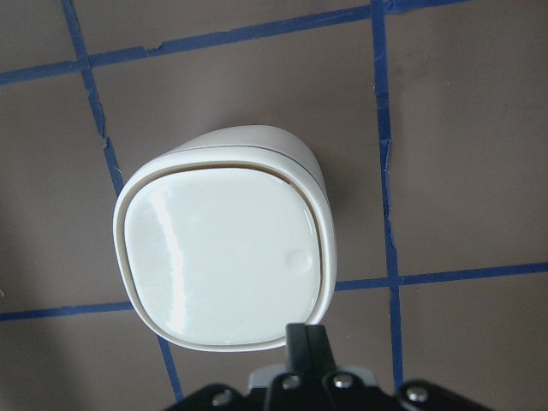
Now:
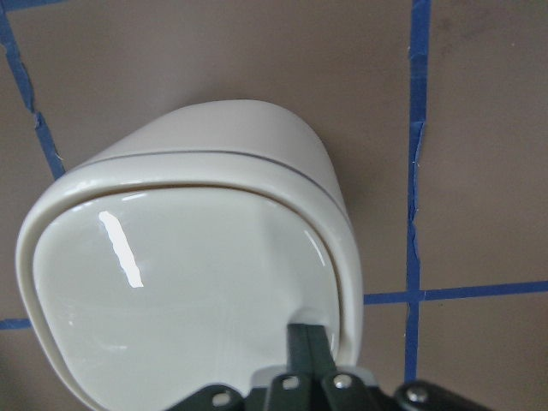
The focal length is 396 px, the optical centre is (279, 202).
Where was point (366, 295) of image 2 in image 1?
[355, 280]
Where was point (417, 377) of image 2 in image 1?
[403, 356]
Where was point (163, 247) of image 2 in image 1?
[206, 205]
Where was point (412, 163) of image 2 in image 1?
[383, 171]
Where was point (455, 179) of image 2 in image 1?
[417, 183]
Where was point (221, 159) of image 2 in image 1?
[241, 151]
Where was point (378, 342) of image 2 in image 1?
[368, 324]
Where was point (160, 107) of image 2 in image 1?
[196, 132]
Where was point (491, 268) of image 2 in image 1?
[454, 256]
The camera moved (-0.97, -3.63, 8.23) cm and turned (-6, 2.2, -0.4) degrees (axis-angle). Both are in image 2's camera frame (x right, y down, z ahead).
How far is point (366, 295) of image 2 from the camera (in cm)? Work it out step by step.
Same point in image 1: (355, 280)
Lens distortion: small
Without the rotation = (355, 280) rotated by (6, -2.2, 0.4) degrees = (338, 238)
Disparity in y = 238 - 295 = -57 px
Pixels from centre = 238 - 202 = 36 px
Depth = (focal length * move down - pixels from centre * move ahead) / disparity = (396 * (-3.63) - 36 * 8.23) / (-57) = (-1437.48 - 296.28) / (-57) = -1733.76 / (-57) = 30.4 cm
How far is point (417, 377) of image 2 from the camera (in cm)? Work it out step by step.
Same point in image 1: (403, 356)
Lens distortion: small
Without the rotation = (403, 356) rotated by (6, -2.2, 0.4) degrees = (382, 309)
Disparity in y = 309 - 377 = -68 px
Pixels from centre = 309 - 202 = 107 px
Depth = (focal length * move down - pixels from centre * move ahead) / disparity = (396 * (-3.63) - 107 * 8.23) / (-68) = (-1437.48 - 880.61) / (-68) = -2318.09 / (-68) = 34.1 cm
